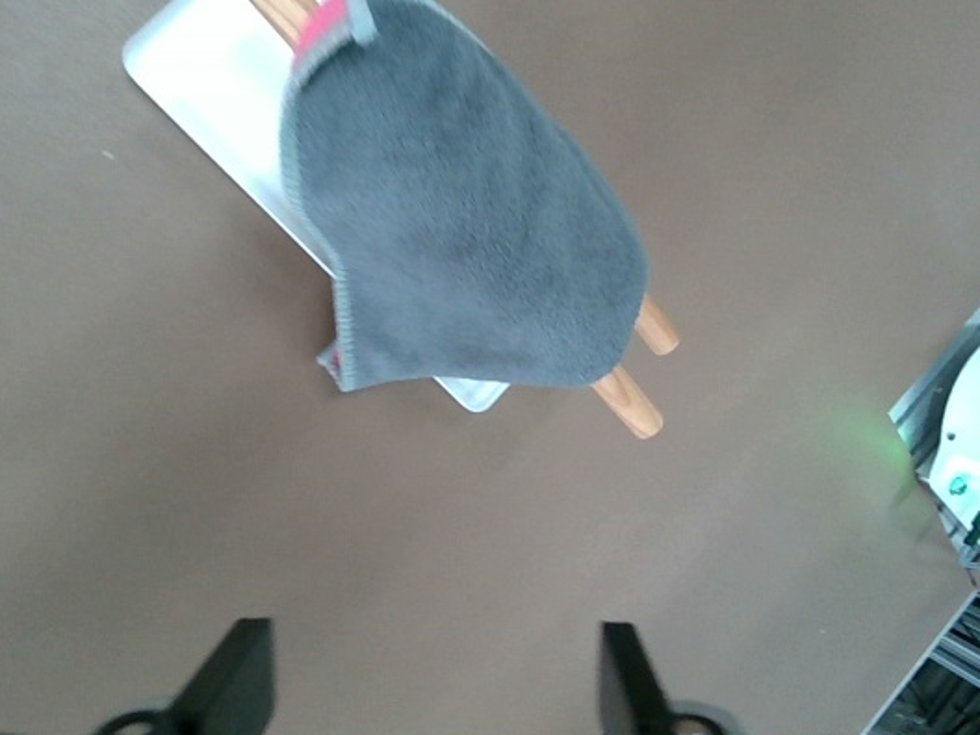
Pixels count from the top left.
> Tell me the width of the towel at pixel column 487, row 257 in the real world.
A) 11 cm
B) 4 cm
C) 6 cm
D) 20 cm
A) 11 cm
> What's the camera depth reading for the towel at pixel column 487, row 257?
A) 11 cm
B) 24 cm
B) 24 cm
